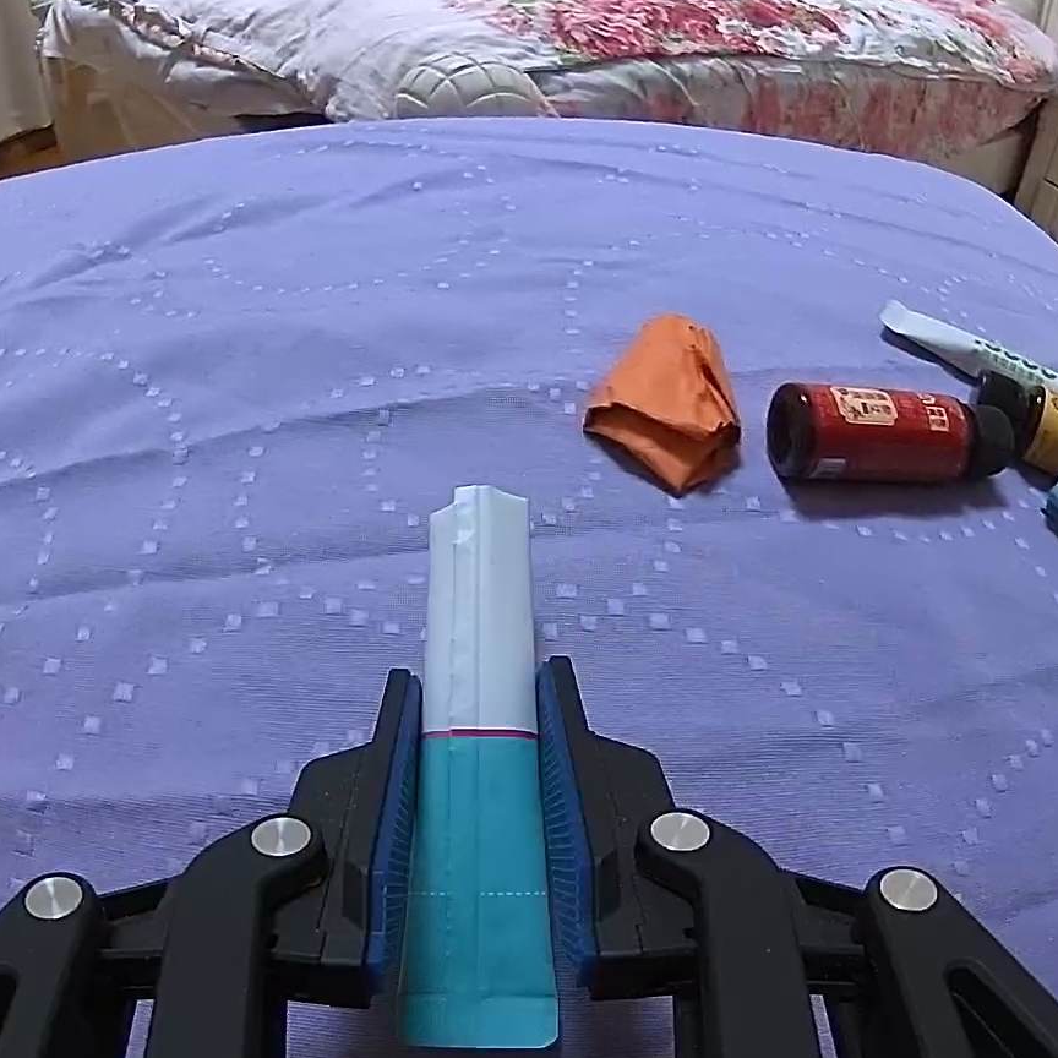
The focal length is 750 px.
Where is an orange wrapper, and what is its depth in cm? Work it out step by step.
Pixel: (667, 398)
Edge pixels: (617, 360), (738, 450)
Apparent size = √((738 − 617)² + (450 − 360)²) = 151 px
True size ≈ 3.8 cm
Distance = focal length × true size / apparent size = 750 × 3.8 / 151 = 18.9 cm
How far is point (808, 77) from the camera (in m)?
0.64
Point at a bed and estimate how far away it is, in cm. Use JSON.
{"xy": [550, 0], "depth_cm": 51.3}
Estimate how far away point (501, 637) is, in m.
0.12
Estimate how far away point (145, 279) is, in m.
0.24
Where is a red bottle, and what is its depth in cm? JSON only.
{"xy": [884, 431], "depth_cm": 16.2}
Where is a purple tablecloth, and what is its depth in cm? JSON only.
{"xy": [101, 479], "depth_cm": 17.5}
